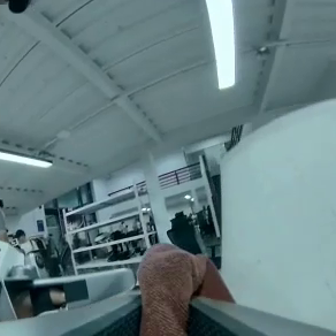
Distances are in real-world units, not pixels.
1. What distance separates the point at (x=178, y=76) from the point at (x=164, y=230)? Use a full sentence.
The 3D distance between the point at (x=178, y=76) and the point at (x=164, y=230) comes to 2.47 m.
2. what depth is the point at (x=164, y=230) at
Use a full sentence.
The depth at the point at (x=164, y=230) is 3.03 m.
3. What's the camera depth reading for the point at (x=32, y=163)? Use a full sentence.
The point at (x=32, y=163) appears at a camera distance of 2.35 m.
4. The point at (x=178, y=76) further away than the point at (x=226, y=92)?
nope
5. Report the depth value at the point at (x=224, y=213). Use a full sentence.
The estimated depth of the point at (x=224, y=213) from the camera is 0.14 m.
